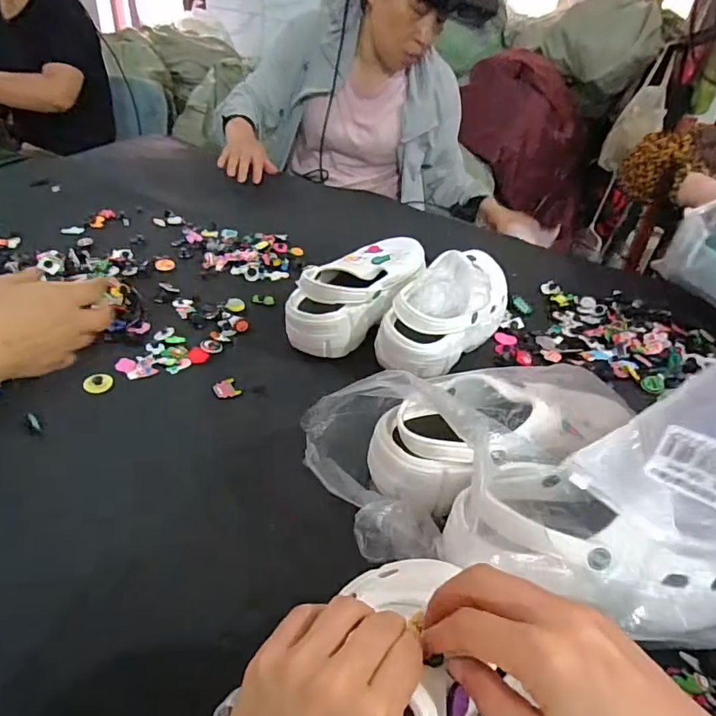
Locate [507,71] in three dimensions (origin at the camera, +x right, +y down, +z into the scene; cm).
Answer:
(60.3, -116.4, 215.5)

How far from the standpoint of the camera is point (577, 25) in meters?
2.403

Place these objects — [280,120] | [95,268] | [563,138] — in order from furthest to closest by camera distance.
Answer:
1. [563,138]
2. [280,120]
3. [95,268]

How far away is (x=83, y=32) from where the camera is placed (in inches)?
58.95

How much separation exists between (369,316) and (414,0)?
676mm

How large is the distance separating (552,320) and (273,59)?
2.730ft

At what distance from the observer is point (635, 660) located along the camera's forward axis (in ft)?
0.738

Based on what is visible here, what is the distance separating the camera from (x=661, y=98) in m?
2.158

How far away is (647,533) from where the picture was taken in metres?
0.341

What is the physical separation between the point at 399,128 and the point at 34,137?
106.3 cm

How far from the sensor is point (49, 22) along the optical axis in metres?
1.447

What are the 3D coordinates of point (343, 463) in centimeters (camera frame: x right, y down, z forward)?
(-1.5, 10.2, 47.6)

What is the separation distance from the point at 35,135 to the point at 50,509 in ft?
4.616

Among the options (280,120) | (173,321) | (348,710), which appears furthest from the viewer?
(280,120)

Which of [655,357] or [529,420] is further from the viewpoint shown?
[655,357]

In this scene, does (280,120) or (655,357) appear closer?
(655,357)

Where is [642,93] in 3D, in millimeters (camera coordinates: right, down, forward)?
(1140, -1060, 2143)

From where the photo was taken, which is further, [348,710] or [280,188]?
[280,188]

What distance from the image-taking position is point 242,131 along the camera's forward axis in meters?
1.051

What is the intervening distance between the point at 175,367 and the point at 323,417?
8.84 inches

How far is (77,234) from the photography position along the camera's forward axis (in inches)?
32.51

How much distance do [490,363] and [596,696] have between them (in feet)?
1.567

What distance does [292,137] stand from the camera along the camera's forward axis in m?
1.207
